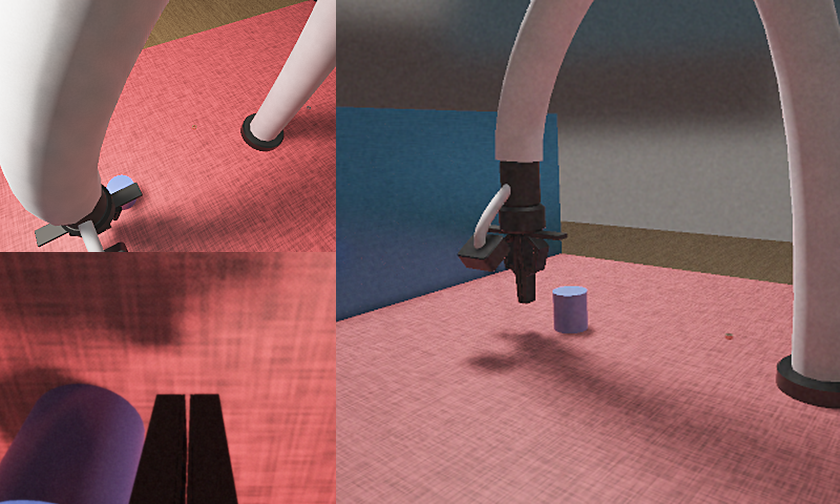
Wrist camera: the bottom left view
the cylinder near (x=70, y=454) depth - 4.3 in
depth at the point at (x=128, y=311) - 4.7 in
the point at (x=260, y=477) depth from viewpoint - 6.4 in
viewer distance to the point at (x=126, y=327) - 4.9 in
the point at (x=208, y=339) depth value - 4.9 in
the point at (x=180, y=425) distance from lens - 3.0 in
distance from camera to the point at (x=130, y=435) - 5.2 in
